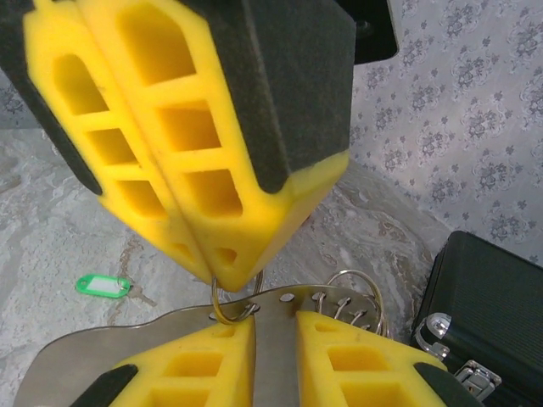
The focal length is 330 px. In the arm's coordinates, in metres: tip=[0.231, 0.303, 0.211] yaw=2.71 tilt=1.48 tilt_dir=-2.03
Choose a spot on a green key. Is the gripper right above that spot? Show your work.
Green key: pixel (103, 286)
Spot straight below the gripper: (276, 329)
Gap right in the image ≈ -0.127 m
Gap up in the image ≈ 0.170 m
Image right, in the arm's axes = (cos(yaw), sin(yaw)) = (cos(2.71), sin(2.71)) = (-0.908, 0.418)
Image up, in the arm's axes = (-sin(yaw), cos(yaw)) = (-0.418, -0.908)
Move = gap right × image right + gap up × image up = -0.127 × (-0.908, 0.418) + 0.170 × (-0.418, -0.908) = (0.044, -0.207) m
Target = tip + move = (0.231, 0.303) + (0.044, -0.207) = (0.275, 0.096) m
Distance to move = √(0.044² + (-0.207)²) = 0.212 m
Lined up (within 0.02 m)? 0.212 ≥ 0.02, so no
